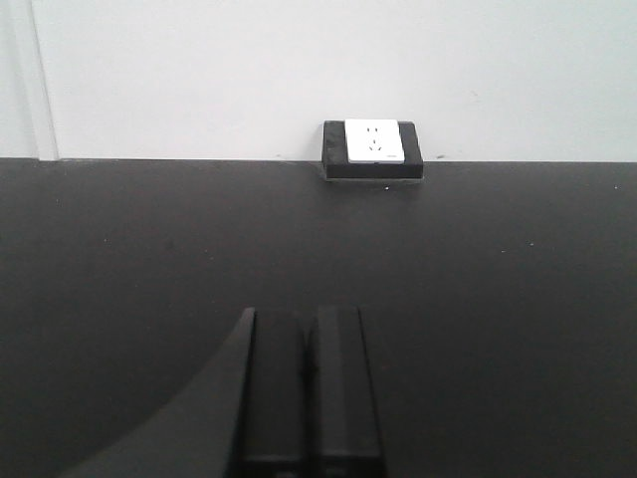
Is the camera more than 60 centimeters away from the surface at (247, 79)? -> yes
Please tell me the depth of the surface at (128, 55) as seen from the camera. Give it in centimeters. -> About 71.3 centimeters.
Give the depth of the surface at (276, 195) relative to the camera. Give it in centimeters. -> Estimated at 66.5 centimeters.
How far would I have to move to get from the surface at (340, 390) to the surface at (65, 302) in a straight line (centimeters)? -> Close to 40.3 centimeters.
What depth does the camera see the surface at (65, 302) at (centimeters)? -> Maybe 42.8 centimeters.
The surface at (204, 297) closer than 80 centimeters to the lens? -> yes
